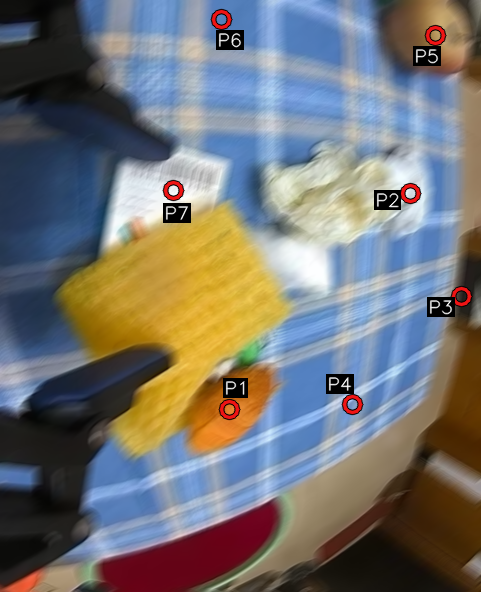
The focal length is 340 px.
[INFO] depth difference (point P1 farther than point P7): 26 mm
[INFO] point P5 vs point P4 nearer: point P5
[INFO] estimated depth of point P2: 195 mm
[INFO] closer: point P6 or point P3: point P6
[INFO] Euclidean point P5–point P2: 120 mm
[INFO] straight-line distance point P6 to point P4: 314 mm
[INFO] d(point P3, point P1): 1782 mm
